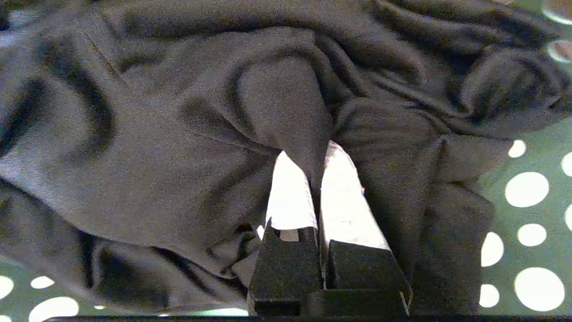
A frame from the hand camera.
How much distance separates the camera from the dark grey garment seen at x=156, y=147 (centimetres)? Round it. Don't use digits.
fifteen centimetres

What is the distance between the spot at pixel x=124, y=188 and the spot at pixel x=142, y=194, measured point to point (centimetres)? Round it. Don't use digits.
one centimetre

Is the spot at pixel x=217, y=175 more than 8 centimetres from where the picture was taken? (Y/N)
Y

